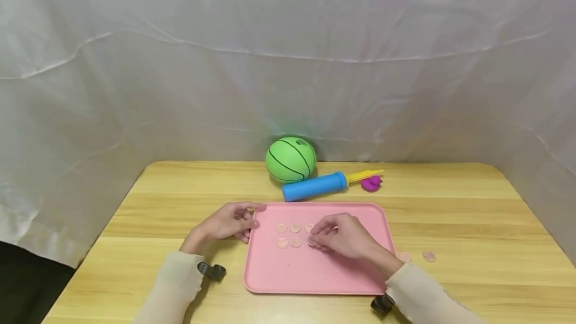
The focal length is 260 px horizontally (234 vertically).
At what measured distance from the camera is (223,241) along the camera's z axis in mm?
584

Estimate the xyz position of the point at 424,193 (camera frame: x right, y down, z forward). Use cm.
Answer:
(34.9, 8.8, 65.8)

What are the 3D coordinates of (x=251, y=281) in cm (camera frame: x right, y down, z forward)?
(-7.2, 25.9, 51.9)

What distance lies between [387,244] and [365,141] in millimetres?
284

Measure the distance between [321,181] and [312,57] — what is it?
0.33 metres

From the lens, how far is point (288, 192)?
664 millimetres

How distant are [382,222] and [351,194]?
0.11m

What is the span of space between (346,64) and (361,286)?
0.47 metres

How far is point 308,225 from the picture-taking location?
24.04 inches

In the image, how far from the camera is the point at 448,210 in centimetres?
60.7

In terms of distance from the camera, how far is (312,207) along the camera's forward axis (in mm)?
654

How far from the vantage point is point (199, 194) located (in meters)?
0.70

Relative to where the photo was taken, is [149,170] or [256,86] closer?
[256,86]

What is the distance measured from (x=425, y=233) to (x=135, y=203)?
70.9cm

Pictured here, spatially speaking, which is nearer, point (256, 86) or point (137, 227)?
point (256, 86)

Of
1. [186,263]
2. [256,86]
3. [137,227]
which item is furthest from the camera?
[137,227]

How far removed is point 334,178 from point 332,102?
0.707 ft

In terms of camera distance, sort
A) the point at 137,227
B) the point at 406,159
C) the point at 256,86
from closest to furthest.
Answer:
the point at 256,86 < the point at 137,227 < the point at 406,159

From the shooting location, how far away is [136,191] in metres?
0.71

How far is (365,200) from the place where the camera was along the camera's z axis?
0.65 m

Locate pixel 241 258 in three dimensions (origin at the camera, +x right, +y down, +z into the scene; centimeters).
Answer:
(-9.6, 22.5, 55.5)

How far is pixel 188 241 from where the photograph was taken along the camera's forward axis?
506mm

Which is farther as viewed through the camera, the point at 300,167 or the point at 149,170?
the point at 149,170
